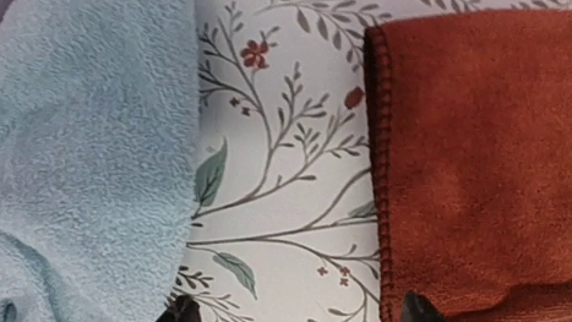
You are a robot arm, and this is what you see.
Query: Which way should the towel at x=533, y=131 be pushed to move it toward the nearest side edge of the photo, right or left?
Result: right
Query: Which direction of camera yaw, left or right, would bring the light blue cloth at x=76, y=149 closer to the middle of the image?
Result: left
